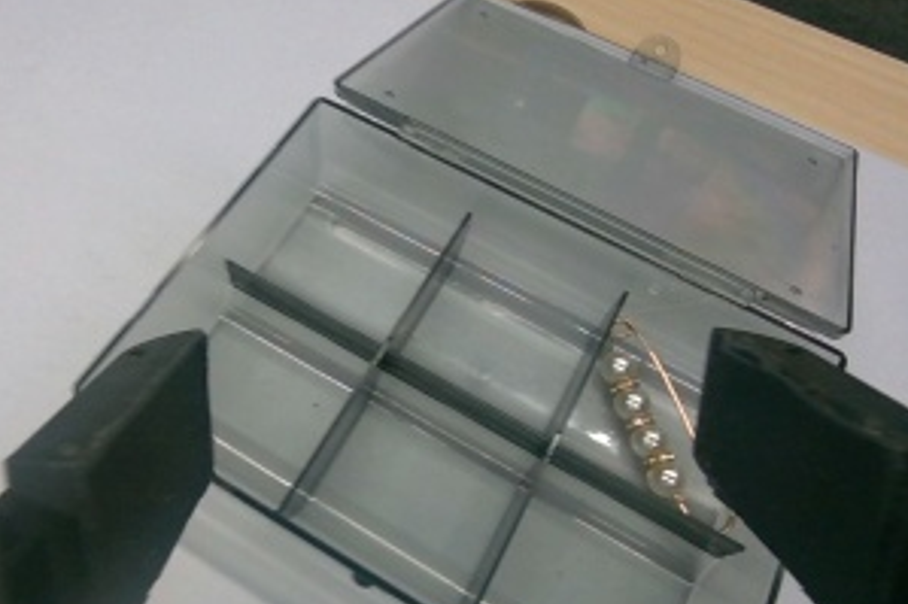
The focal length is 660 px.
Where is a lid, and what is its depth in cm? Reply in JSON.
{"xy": [572, 116], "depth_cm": 26.8}
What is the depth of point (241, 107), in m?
0.275
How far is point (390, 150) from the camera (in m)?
0.224
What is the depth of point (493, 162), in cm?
21.4
